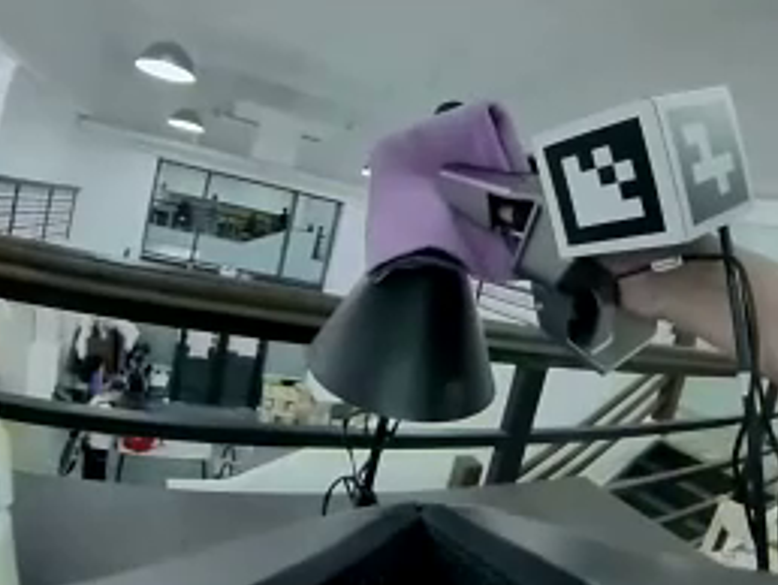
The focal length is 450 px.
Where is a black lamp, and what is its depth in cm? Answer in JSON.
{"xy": [399, 351], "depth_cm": 29.5}
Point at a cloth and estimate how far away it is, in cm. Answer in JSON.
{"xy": [411, 218], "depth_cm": 32.7}
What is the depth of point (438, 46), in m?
4.299
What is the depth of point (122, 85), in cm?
499.3
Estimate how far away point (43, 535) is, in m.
0.348
